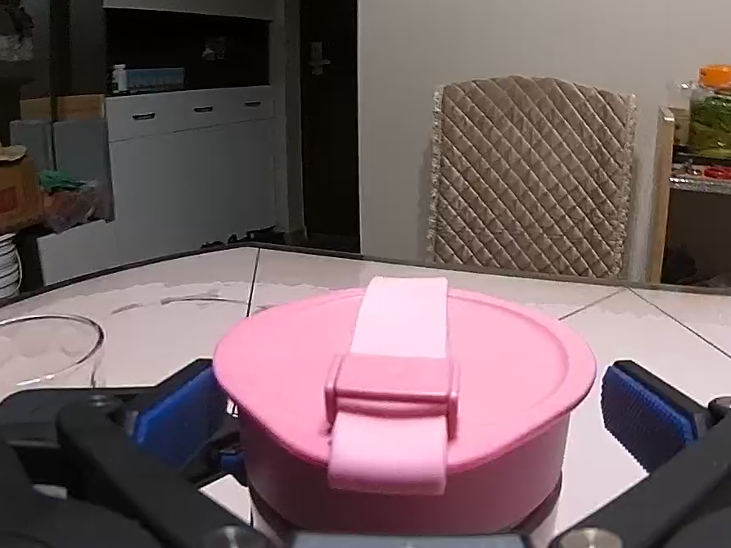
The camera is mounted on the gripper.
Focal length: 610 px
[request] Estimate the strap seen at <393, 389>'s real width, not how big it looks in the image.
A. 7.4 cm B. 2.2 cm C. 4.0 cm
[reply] B.
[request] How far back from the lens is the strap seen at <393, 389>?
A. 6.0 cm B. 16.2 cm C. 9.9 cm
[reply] C.
